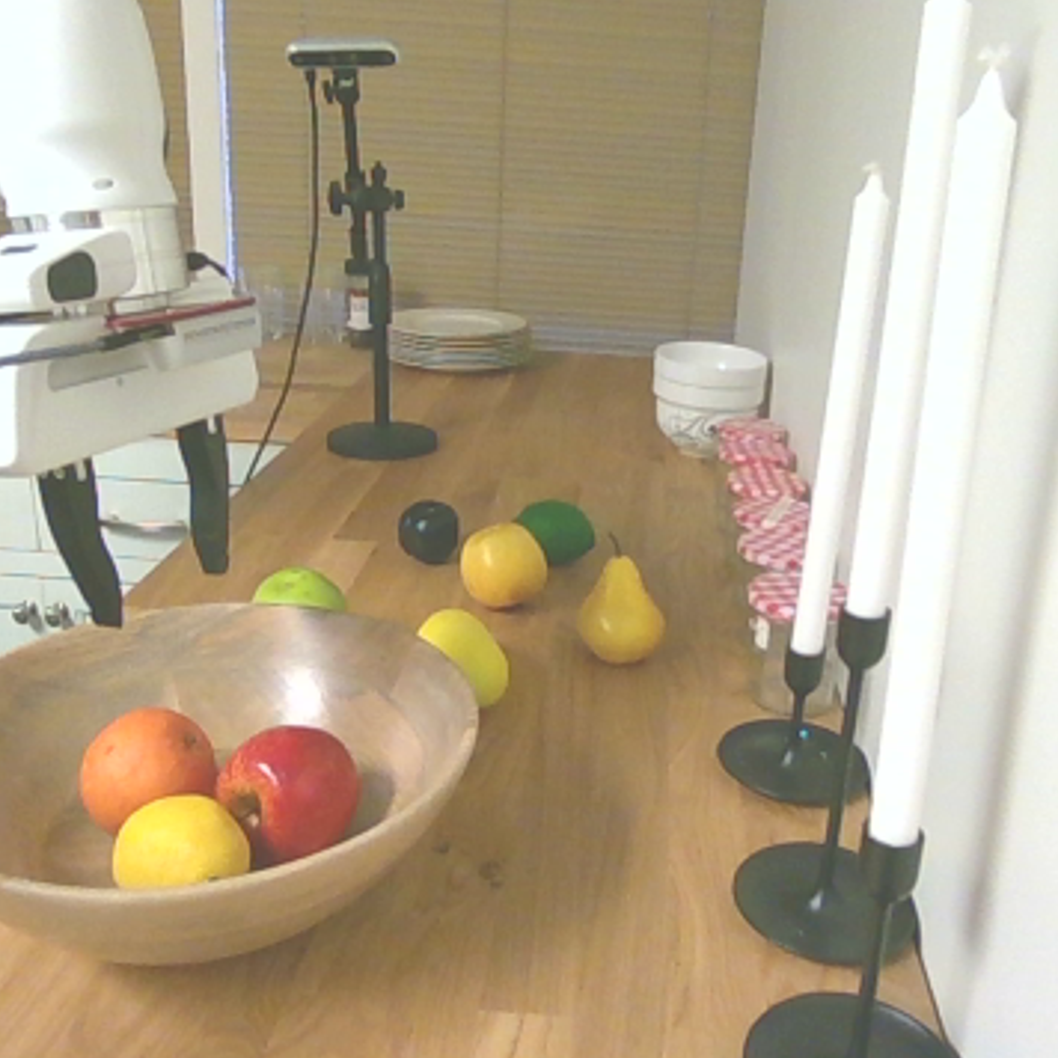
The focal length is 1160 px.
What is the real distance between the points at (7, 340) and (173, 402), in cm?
11.9
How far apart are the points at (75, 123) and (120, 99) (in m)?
0.026
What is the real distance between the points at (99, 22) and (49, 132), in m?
0.060
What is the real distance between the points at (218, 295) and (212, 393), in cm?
5.9
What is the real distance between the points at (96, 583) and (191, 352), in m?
0.144
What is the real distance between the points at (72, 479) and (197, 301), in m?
0.135
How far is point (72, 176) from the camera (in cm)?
58.6
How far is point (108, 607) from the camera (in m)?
0.636
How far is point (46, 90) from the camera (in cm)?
57.2
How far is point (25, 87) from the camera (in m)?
0.572
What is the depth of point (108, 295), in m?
0.594
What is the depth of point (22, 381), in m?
0.560
